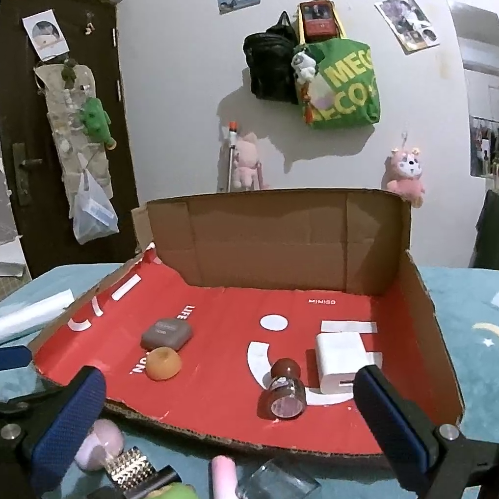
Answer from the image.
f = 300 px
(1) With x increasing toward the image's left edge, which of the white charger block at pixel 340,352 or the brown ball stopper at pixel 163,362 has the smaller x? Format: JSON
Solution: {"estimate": "the white charger block"}
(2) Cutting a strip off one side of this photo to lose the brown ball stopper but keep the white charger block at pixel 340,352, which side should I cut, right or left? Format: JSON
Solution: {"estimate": "left"}
